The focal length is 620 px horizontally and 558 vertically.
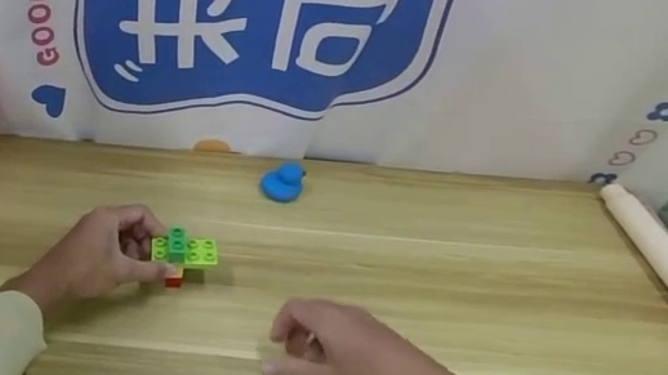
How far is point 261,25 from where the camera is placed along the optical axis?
2.077ft

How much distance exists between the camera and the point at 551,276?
30.40 inches

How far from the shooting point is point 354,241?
72.9 centimetres

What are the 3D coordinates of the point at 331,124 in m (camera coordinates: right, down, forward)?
(-0.004, -0.085, 0.771)

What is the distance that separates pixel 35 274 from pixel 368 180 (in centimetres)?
44.0

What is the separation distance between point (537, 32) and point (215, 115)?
348 millimetres

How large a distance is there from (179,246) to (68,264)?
113mm

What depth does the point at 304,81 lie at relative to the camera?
70.5 centimetres

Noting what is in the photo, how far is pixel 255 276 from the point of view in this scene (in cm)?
65.9

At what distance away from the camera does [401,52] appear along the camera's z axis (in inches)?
27.66

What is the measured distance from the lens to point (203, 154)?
79.6 cm

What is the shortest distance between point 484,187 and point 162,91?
1.395ft

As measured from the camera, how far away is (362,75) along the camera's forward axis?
719 millimetres

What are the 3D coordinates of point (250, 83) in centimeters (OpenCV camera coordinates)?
(-9.1, -13.0, 69.4)

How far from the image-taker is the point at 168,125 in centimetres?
73.2

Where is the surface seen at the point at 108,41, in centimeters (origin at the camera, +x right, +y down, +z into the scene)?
(-22.7, -16.6, 59.8)
